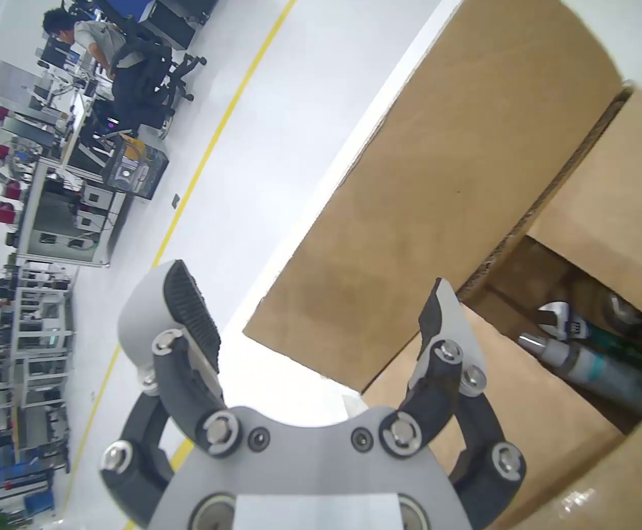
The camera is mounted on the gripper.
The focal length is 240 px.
Query: Nearer to camera: the spot at (50, 204), or the box located at (428, 174)?
Result: The box located at (428, 174)
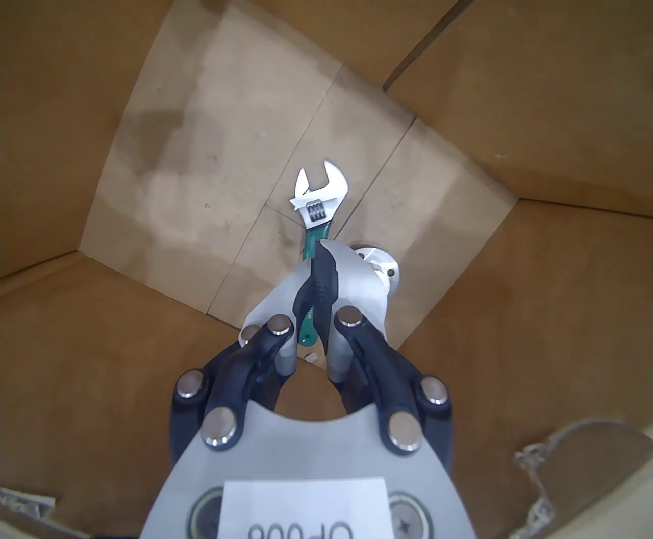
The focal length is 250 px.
Query: Nearer to camera: the spot at (454, 235), or the spot at (150, 67)?
Result: The spot at (150, 67)
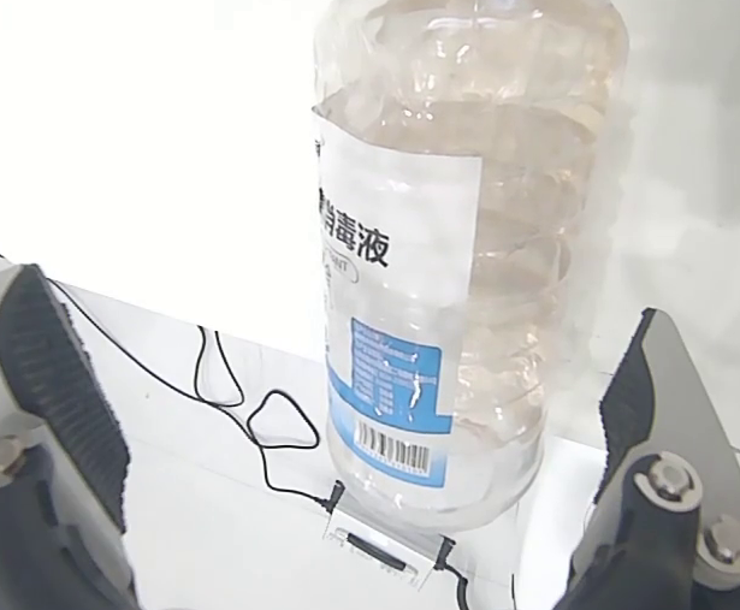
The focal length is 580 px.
Query: Nearer to camera: the spot at (272, 598), or the spot at (515, 255)?
Result: The spot at (515, 255)
